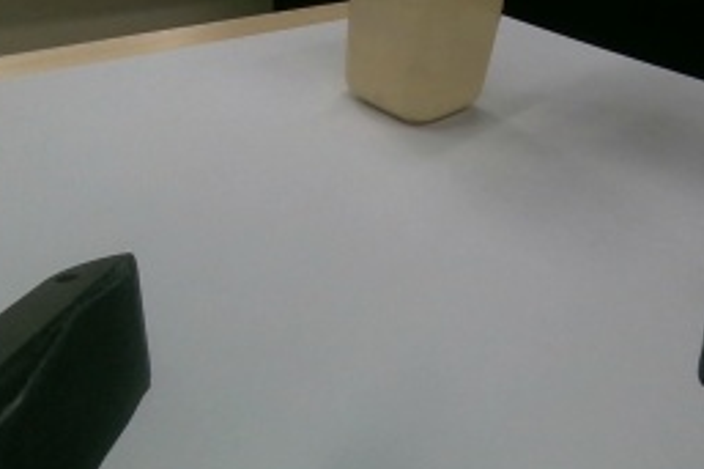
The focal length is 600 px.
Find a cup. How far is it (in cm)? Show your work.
Pixel: (423, 26)
Opposite edges: (350, 11), (500, 17)
Size in the image = sqrt((500 - 350)^2 + (17 - 11)^2) = 150 px
Real size ≈ 10.0 cm
Depth = focal length * real size / size in the image = 600 * 10.0 / 150 = 40.0 cm
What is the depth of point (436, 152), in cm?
37.9
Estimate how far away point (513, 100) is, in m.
0.47
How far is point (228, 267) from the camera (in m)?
0.27
